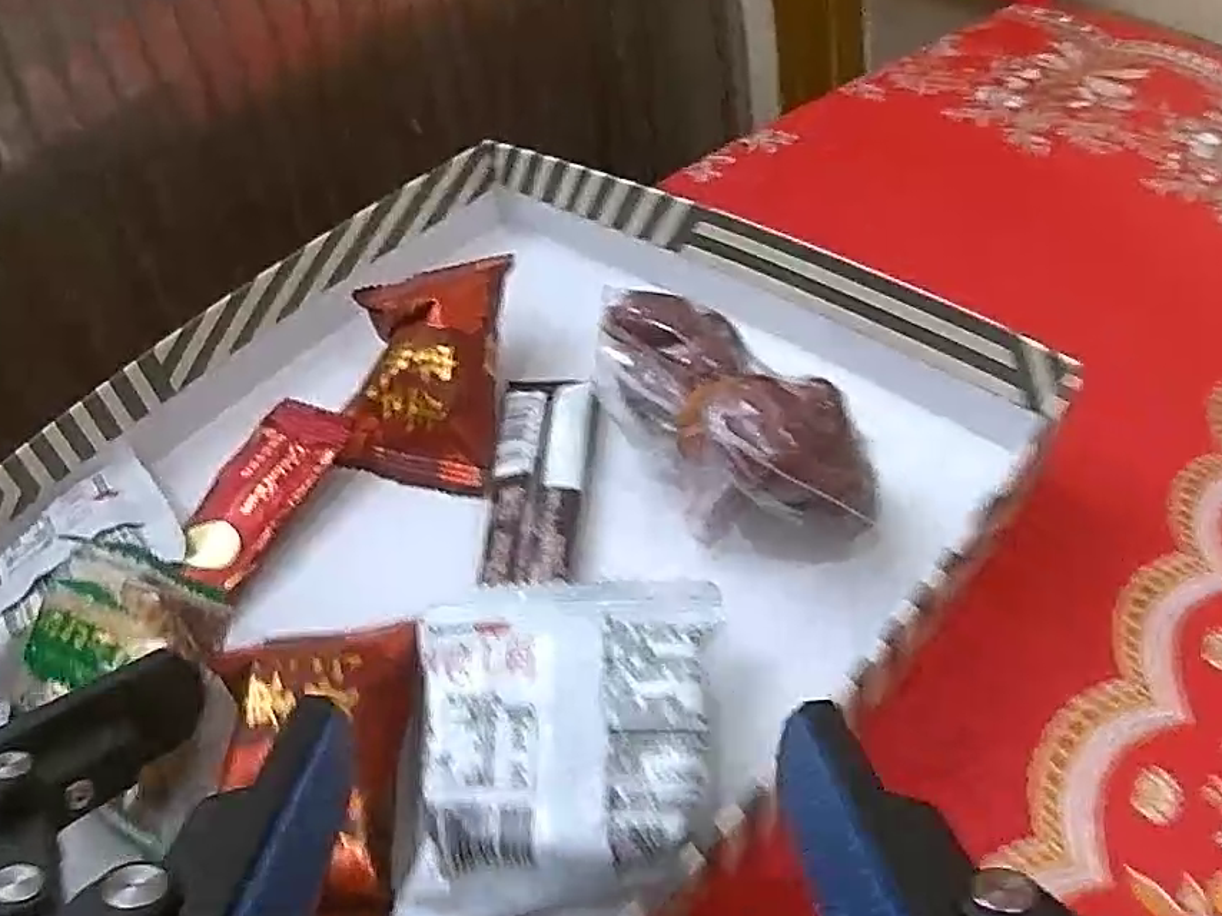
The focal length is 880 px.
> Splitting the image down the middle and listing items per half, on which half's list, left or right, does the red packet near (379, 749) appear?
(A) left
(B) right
A
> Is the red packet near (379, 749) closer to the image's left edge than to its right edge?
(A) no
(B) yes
B
